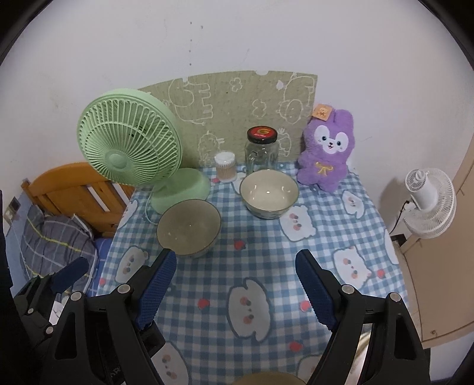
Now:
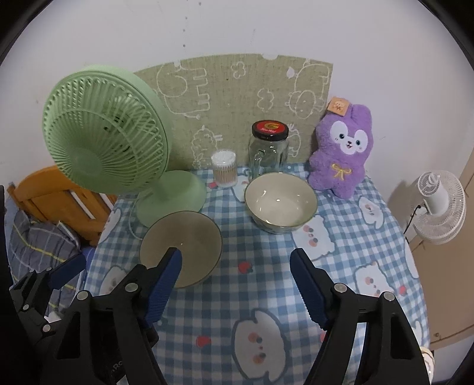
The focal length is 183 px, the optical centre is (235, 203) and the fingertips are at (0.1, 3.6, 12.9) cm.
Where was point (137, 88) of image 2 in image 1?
[156, 107]
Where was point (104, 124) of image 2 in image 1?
[132, 132]
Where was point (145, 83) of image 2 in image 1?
[162, 104]
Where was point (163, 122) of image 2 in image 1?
[177, 132]
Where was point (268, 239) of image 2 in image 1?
[260, 223]
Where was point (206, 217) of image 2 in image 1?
[209, 205]
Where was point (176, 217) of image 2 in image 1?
[185, 205]
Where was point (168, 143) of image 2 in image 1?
[181, 147]
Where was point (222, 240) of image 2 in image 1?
[221, 223]
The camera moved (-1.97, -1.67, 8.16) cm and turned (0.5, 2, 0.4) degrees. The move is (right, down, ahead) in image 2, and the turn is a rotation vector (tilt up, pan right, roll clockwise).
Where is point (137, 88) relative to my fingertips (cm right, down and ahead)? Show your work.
Same point in image 1: (156, 107)
Lens distortion: too large to triangulate
Depth by eye ≈ 13.8 cm
Right of the camera ≈ -9.9 cm
Down from the camera ≈ -11.5 cm
Offset = (right, down, depth) − fingertips = (-9.9, -11.5, 13.8) − (0.1, 3.6, 12.9) = (-10.0, -15.1, 0.9) cm
Between the fingers? no
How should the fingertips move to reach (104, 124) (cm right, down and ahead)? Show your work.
Same point in image 1: (132, 132)
Lens distortion: too large to triangulate
Depth by eye ≈ 13.9 cm
Right of the camera ≈ -13.5 cm
Down from the camera ≈ -8.1 cm
Offset = (right, down, depth) − fingertips = (-13.5, -8.1, 13.9) − (0.1, 3.6, 12.9) = (-13.6, -11.7, 1.0) cm
Between the fingers? no
